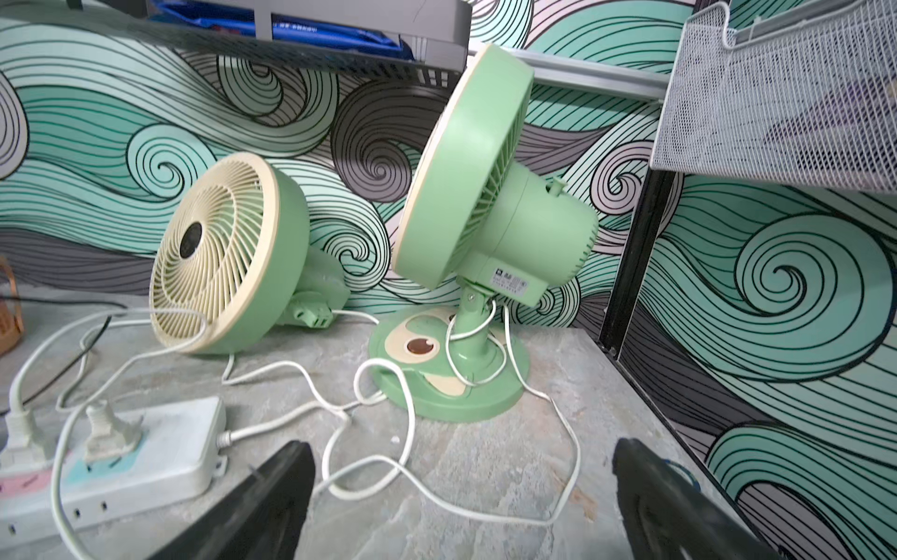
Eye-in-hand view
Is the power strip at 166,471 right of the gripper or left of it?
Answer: left
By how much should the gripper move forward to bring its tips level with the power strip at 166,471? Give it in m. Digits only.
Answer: 0.088
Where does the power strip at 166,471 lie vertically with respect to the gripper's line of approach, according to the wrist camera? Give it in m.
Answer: down 0.145
